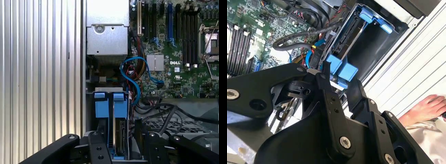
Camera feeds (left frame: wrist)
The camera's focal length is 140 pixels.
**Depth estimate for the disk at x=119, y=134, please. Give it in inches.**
Roughly 8.7 in from the viewpoint.

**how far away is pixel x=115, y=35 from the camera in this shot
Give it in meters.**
Pixel x=115, y=35 sits about 0.206 m away.

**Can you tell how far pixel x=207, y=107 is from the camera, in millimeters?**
That's 361 mm.

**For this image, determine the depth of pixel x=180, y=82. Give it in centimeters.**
The camera is 35.0 cm from pixel x=180, y=82.

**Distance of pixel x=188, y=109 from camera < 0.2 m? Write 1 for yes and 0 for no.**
0

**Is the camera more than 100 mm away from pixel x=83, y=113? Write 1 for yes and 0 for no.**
1

